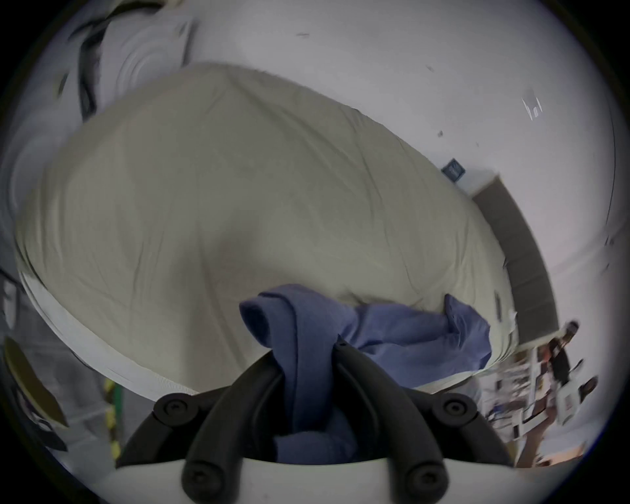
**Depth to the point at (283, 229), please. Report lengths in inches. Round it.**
12 in

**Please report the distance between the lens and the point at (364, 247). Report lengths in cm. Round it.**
35 cm

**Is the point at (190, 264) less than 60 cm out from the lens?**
Yes

